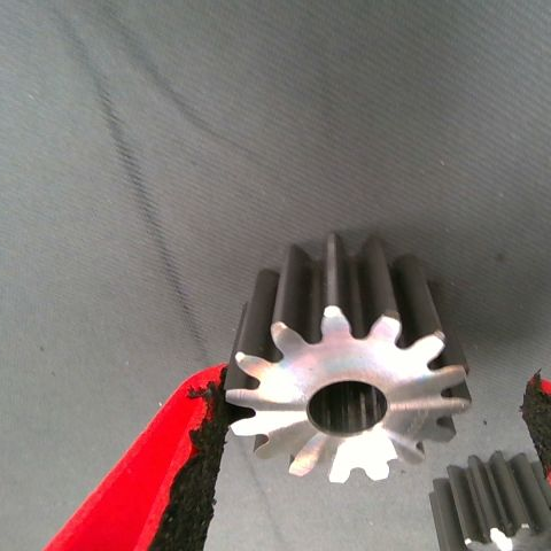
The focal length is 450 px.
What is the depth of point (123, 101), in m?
0.08
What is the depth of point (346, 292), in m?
0.09
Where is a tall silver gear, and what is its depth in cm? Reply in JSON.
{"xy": [347, 373], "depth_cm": 8.1}
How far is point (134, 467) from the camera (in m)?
0.07
